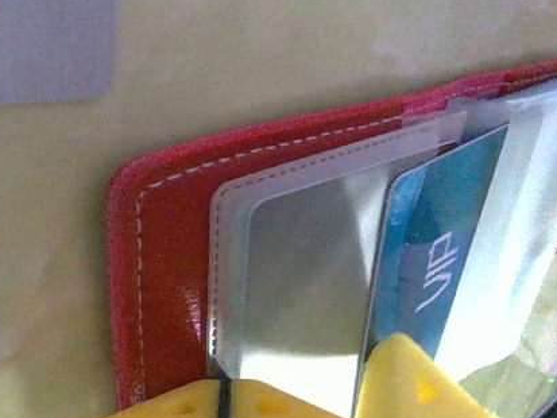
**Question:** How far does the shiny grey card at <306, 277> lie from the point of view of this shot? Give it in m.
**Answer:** 0.093 m.

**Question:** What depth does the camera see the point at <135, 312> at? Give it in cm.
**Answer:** 7.3 cm.

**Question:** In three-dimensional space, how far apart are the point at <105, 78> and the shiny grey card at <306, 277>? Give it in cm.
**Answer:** 4.9 cm.

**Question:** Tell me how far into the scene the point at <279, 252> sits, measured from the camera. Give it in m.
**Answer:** 0.085 m.

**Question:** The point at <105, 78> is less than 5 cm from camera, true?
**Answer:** No.

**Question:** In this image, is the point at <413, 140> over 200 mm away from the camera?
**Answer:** No.

